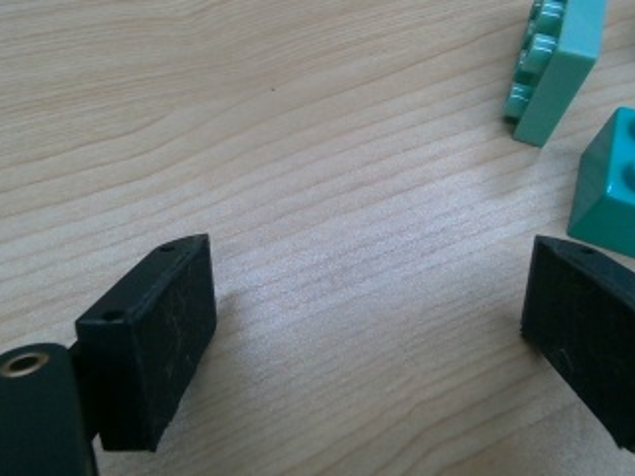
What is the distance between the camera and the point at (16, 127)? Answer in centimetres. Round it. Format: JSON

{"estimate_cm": 14}

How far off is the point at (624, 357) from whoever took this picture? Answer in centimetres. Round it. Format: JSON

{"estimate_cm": 6}

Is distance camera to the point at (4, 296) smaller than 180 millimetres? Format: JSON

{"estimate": true}

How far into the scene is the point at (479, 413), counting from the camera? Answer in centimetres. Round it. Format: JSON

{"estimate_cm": 9}

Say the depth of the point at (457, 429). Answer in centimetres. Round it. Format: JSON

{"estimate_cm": 9}

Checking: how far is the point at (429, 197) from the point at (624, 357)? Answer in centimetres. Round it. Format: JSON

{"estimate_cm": 7}

